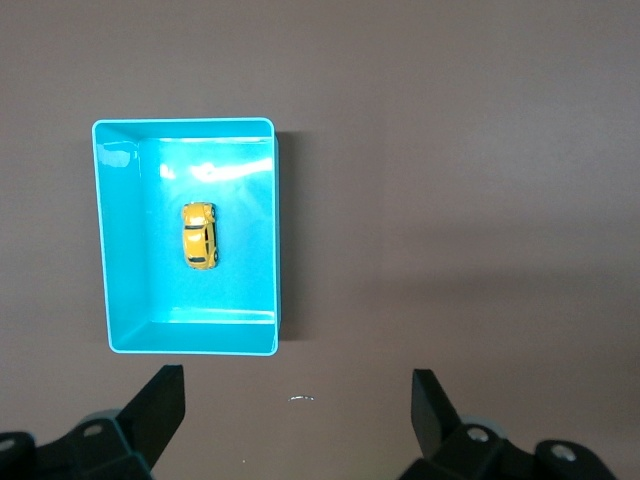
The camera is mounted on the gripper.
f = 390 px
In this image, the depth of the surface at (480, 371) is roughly 0.635 meters.
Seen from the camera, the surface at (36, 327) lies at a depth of 0.650 meters.
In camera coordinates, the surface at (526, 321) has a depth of 0.620 meters.
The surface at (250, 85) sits 0.581 meters from the camera.
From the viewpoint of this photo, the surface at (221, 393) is 0.657 meters away.
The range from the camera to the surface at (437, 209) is 0.599 meters.
